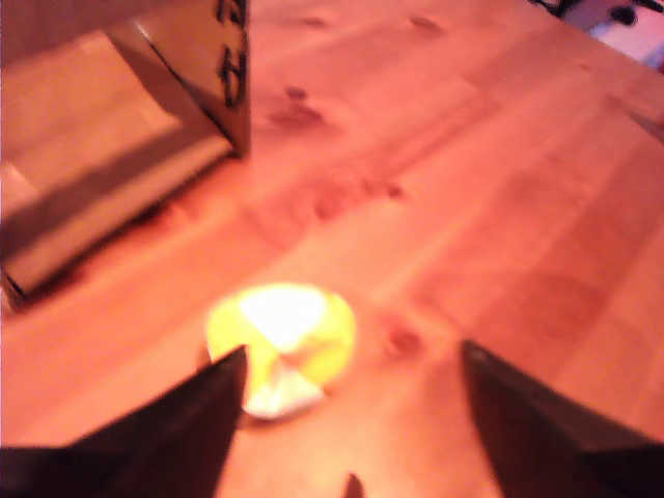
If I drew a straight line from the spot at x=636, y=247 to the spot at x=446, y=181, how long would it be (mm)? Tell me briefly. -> 125 mm
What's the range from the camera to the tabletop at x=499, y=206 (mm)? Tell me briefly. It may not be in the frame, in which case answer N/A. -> 305 mm, roughly.
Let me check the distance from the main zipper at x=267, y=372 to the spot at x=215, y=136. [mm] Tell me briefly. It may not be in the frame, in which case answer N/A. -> N/A
